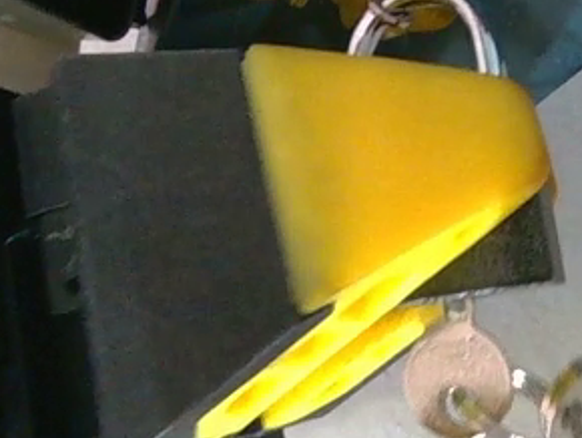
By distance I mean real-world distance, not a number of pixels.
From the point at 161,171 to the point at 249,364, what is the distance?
0.03 metres

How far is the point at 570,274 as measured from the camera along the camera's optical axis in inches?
7.01

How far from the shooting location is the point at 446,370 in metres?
0.12

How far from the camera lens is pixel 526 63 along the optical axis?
176 mm

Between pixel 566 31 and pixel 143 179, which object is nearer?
pixel 143 179

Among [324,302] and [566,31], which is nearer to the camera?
[324,302]

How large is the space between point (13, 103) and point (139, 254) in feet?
0.14

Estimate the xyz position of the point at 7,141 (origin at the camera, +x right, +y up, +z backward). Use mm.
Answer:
(-45, 12, -128)

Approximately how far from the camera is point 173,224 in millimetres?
102

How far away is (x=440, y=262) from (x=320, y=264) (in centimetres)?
1.9

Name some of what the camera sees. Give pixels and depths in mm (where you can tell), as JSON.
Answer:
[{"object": "key", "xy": [456, 372], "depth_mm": 123}, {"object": "silvery shackle", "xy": [474, 27]}]

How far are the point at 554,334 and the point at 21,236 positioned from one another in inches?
4.66

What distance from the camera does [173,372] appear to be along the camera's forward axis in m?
0.10

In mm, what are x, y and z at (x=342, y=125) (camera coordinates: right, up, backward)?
(6, 12, -98)

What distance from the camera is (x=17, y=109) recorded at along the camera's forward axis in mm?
129

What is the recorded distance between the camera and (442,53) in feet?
0.49

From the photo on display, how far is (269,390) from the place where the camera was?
0.356 feet

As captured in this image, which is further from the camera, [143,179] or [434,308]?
[434,308]
